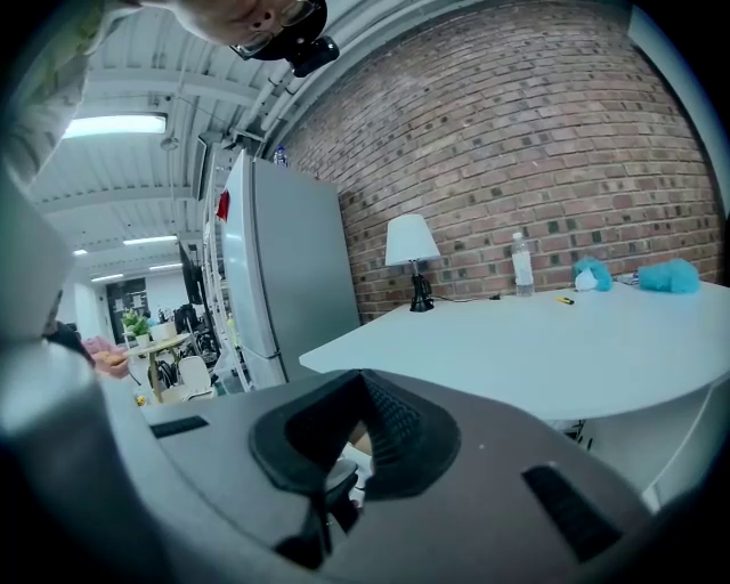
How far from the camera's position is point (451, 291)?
68.7 cm

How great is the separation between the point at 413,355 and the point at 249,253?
0.594m

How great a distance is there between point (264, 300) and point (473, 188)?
906mm

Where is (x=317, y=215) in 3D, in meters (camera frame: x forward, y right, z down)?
(0.799, -0.223, -0.357)

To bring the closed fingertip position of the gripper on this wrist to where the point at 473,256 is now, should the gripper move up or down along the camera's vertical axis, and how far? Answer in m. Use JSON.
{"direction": "up", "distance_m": 0.177}

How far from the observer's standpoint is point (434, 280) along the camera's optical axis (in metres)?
0.729

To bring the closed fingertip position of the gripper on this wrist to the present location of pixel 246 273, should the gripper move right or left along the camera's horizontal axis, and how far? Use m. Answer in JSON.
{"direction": "left", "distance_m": 0.399}

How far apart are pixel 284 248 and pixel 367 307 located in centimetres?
55.9

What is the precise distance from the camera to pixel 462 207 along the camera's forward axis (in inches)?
23.69

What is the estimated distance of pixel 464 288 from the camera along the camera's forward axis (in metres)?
0.649

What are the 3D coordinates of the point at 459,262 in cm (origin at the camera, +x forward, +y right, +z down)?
(65.0, 39.5, -10.1)

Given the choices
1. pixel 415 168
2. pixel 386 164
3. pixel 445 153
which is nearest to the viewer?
pixel 445 153

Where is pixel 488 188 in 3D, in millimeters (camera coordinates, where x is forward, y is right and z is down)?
(522, 484, -380)

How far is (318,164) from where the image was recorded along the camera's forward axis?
1.080 meters

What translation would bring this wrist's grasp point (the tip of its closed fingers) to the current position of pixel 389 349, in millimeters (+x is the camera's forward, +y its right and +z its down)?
(262, 66, 86)

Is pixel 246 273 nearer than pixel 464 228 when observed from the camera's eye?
Yes

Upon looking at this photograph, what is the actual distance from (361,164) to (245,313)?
3.162ft

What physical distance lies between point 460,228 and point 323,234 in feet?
2.036

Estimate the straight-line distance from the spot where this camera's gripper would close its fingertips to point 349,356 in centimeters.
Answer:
28.1

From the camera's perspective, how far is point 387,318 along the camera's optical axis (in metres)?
0.627

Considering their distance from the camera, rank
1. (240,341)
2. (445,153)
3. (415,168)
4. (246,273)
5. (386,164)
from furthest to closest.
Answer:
(240,341) → (386,164) → (415,168) → (445,153) → (246,273)

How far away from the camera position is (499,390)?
167 millimetres

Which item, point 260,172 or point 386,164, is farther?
point 386,164

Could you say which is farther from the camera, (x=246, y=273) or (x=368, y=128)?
(x=368, y=128)

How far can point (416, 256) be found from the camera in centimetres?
55.1

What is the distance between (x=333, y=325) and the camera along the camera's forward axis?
81.0cm

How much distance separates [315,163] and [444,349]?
55.52 inches
